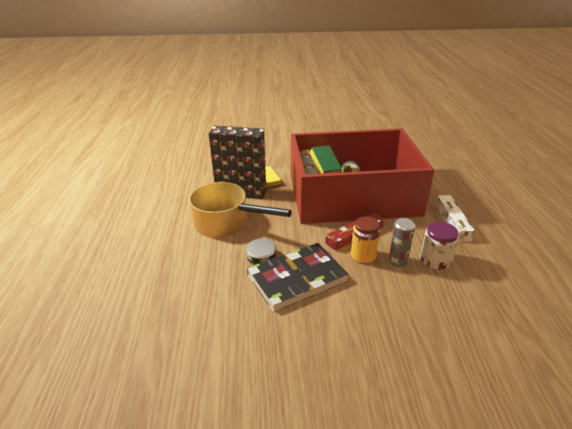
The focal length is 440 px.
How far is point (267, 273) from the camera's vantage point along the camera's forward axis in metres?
1.15

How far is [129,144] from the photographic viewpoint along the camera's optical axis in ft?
6.02

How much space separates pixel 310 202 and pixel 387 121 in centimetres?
87.9

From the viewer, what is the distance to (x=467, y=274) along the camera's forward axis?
1179 millimetres

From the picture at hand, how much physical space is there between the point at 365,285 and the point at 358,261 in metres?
0.09

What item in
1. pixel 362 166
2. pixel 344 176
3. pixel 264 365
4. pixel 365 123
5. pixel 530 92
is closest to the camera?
pixel 264 365

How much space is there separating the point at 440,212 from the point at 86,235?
1.11 m

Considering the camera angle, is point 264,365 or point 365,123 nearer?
point 264,365

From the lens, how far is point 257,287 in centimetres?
113.9

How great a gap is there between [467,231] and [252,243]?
2.051 ft

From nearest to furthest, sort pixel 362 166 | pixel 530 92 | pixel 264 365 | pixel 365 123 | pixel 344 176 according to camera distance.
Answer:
1. pixel 264 365
2. pixel 344 176
3. pixel 362 166
4. pixel 365 123
5. pixel 530 92

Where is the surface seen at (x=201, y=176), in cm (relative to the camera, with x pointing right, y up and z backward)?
(-31.3, 14.1, -161.9)

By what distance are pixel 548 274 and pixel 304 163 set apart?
777 millimetres

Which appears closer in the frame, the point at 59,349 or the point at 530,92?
the point at 59,349

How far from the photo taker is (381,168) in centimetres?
161.9

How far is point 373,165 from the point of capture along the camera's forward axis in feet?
5.28

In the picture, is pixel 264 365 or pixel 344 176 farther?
pixel 344 176

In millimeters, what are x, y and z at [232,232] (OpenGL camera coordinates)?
(-161, -53, -1323)

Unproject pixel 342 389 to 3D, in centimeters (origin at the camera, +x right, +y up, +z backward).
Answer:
(11.7, -36.1, -90.3)

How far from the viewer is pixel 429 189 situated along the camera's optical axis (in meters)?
1.34

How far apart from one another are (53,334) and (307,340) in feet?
1.94

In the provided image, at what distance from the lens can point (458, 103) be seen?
2195 millimetres

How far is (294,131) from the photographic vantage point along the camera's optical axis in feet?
6.35
